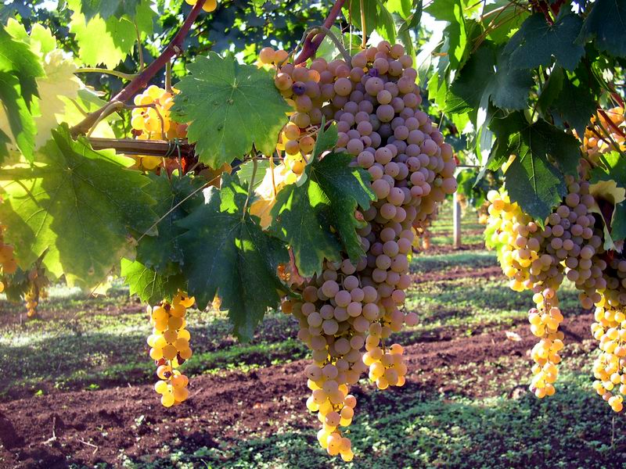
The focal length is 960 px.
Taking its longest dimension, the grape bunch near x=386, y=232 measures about 0.41 m.
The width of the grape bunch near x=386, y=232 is 0.15 m.
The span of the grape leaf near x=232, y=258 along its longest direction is 0.15 m.
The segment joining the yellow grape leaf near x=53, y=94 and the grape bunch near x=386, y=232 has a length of 0.35 m.
